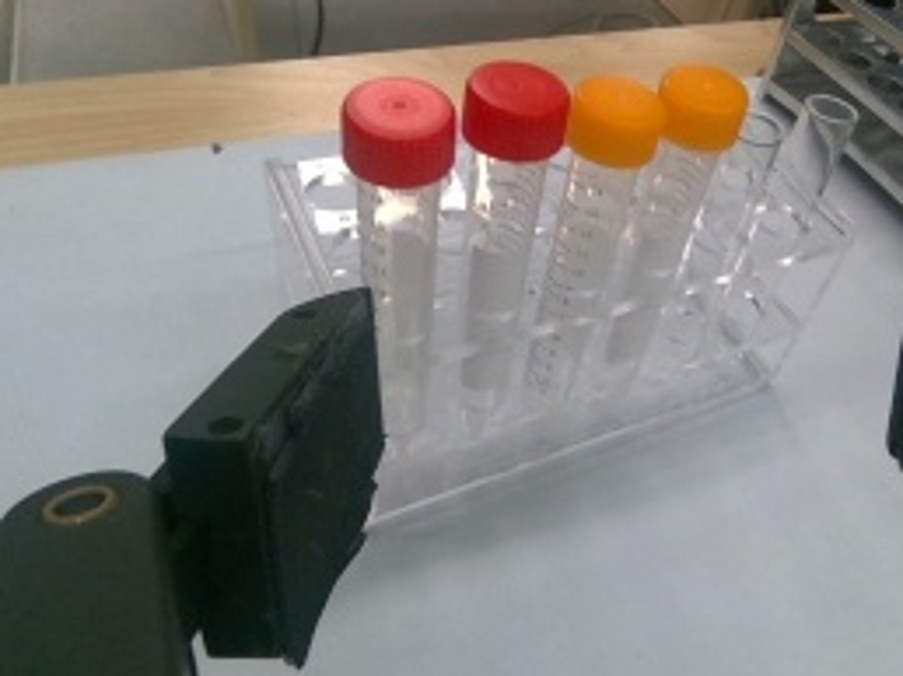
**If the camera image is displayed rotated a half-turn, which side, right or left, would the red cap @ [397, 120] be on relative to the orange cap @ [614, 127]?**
right

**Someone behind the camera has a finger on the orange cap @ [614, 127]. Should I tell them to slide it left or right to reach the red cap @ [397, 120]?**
left

